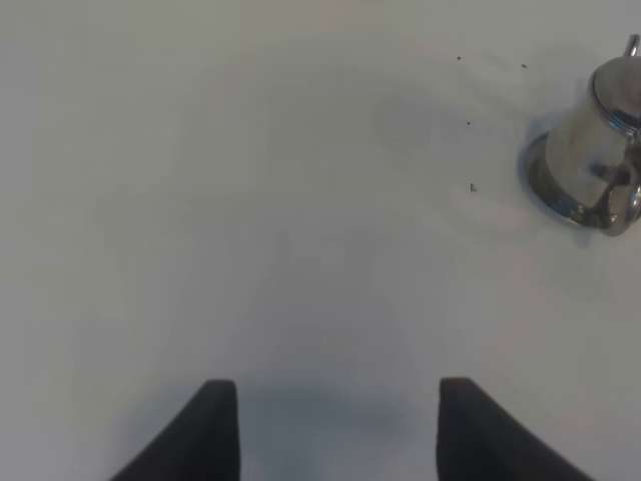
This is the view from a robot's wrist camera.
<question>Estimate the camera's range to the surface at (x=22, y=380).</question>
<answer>~32.7 cm</answer>
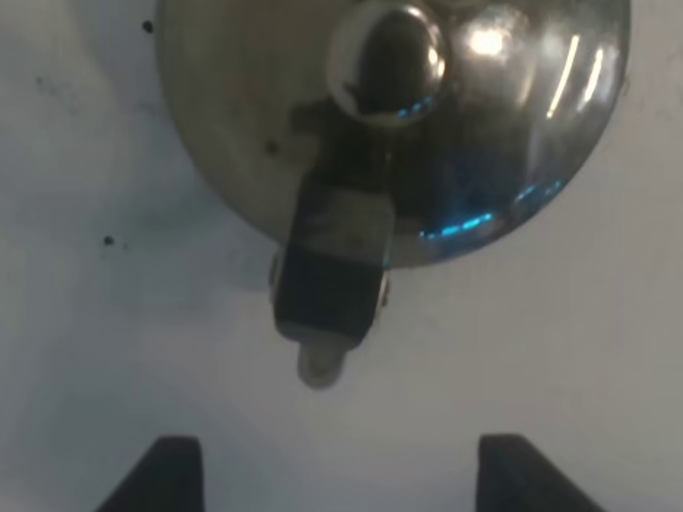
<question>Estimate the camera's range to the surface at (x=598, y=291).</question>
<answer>~25.0 cm</answer>
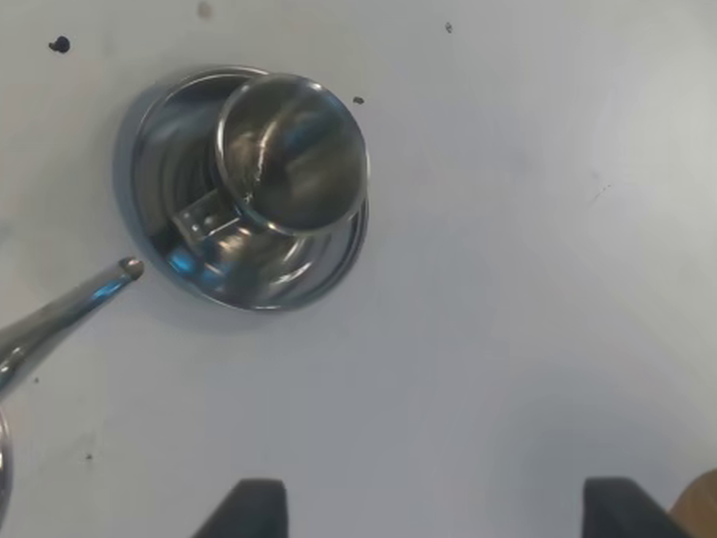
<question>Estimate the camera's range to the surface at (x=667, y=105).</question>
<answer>~50.7 cm</answer>
